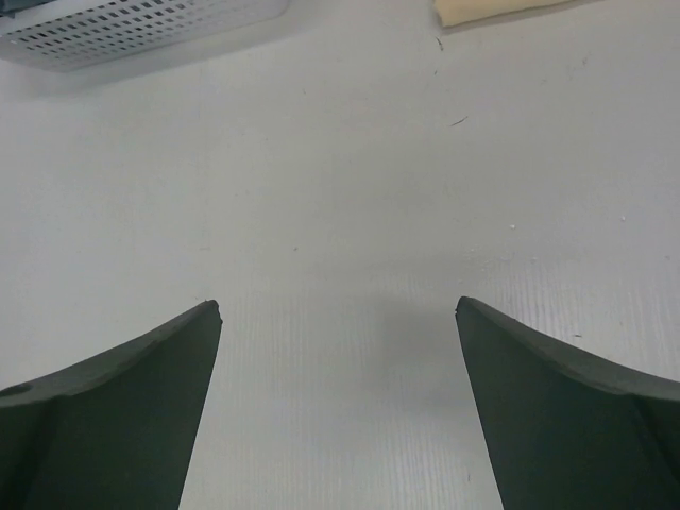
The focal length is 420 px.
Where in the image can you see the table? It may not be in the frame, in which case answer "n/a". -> <351, 159>
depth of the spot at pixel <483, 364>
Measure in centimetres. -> 12.3
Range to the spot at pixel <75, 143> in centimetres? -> 41.5
